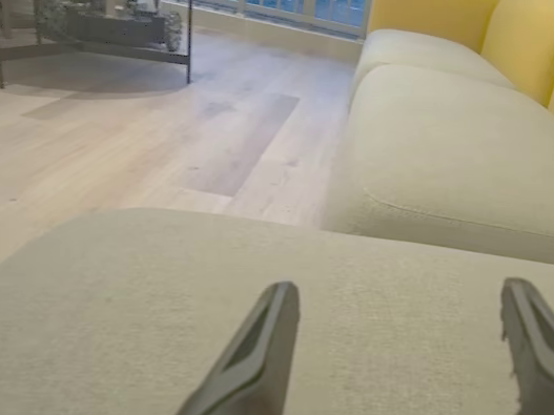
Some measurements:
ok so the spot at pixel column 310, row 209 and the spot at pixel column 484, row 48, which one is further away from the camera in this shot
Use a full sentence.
Between the spot at pixel column 484, row 48 and the spot at pixel column 310, row 209, the one that lies farther from the camera is the spot at pixel column 484, row 48.
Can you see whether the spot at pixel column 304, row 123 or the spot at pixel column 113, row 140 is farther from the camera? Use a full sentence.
Measured from the camera, the farther of the spot at pixel column 304, row 123 and the spot at pixel column 113, row 140 is the spot at pixel column 304, row 123.
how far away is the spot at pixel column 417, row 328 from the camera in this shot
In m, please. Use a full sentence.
The spot at pixel column 417, row 328 sits 0.33 meters from the camera.
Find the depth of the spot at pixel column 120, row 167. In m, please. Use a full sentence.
The camera is separated from the spot at pixel column 120, row 167 by 1.51 meters.
